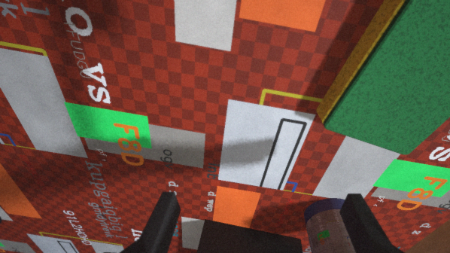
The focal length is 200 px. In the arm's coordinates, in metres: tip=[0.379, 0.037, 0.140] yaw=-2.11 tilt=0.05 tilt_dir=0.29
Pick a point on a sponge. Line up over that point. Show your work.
Sponge: pixel (407, 73)
Going straight down, the gripper lands at: (258, 138)
Gap right in the picture ≈ 0.088 m
Gap up in the picture ≈ 0.070 m
Picture right, in the arm's axes = (cos(yaw), sin(yaw)) = (cos(-2.11), sin(-2.11)) = (-0.513, -0.858)
Picture up, in the arm's axes = (-sin(yaw), cos(yaw)) = (0.858, -0.513)
Move = gap right × picture right + gap up × picture up = 0.088 × (-0.513, -0.858) + 0.070 × (0.858, -0.513) = (0.015, -0.111) m
New position = tip + move = (0.379, 0.037) + (0.015, -0.111) = (0.394, -0.074) m
Length of the move = √(0.015² + (-0.111)²) = 0.112 m
Already lined up (within 0.02 m)? 0.112 ≥ 0.02, so no
